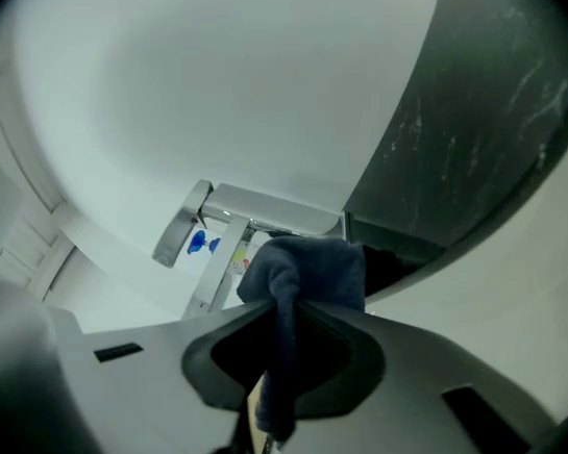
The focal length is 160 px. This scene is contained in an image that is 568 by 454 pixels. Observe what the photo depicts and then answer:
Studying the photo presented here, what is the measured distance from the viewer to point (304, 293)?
0.104 m

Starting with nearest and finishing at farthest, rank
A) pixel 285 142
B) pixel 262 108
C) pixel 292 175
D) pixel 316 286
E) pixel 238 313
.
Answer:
1. pixel 238 313
2. pixel 316 286
3. pixel 262 108
4. pixel 285 142
5. pixel 292 175

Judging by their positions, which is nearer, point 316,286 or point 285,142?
point 316,286

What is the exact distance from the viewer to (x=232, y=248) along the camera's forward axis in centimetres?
12.7

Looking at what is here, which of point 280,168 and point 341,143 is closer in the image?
point 341,143

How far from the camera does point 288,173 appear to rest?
0.187 m

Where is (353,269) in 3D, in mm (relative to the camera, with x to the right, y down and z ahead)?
(50, 31, 106)

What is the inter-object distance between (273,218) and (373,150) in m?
0.124

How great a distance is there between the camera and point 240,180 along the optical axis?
0.701ft

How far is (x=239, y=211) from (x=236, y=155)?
0.088m

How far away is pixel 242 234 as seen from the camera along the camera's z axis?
0.134m

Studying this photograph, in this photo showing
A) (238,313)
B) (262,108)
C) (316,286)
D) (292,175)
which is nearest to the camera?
(238,313)

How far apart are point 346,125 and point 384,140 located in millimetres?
39

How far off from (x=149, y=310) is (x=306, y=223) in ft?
2.329

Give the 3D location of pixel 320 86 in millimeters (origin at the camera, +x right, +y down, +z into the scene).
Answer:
(32, -124, 109)

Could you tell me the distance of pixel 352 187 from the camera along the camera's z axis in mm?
180

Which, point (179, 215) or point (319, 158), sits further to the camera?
point (319, 158)

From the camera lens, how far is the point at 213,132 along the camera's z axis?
0.539ft

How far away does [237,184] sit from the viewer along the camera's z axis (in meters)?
0.221

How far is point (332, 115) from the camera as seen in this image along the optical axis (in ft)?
0.413

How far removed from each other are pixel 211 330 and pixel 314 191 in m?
0.182

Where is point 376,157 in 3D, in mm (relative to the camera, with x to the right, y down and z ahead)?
(93, -69, 136)

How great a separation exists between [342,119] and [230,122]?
11.9cm
